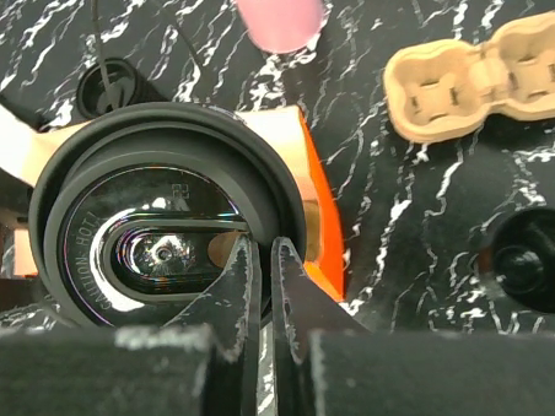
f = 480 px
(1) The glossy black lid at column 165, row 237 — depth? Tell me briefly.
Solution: Around 5.8in.
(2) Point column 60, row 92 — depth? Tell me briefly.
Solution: Around 27.2in.
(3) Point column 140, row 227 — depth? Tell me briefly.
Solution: Around 5.6in.
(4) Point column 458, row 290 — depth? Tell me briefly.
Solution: Around 20.8in.
